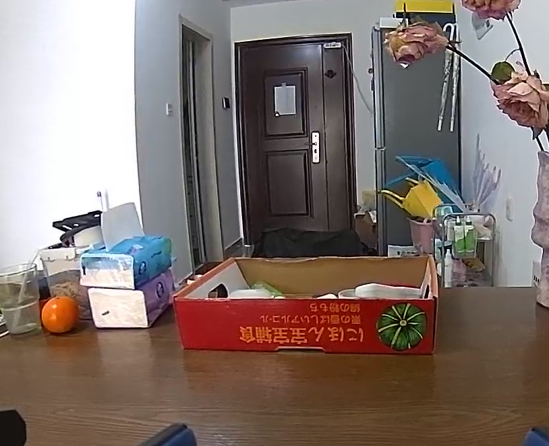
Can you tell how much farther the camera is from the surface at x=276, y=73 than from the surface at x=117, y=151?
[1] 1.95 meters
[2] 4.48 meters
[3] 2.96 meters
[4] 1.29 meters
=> 1
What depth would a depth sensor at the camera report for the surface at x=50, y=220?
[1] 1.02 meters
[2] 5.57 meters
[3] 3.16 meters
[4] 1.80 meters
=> 3
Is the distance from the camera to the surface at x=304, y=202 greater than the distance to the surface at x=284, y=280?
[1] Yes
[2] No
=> 1
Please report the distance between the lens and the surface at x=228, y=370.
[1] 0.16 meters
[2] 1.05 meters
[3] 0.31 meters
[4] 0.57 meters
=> 4
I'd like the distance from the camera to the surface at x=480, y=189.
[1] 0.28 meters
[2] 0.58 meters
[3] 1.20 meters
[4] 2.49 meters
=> 4
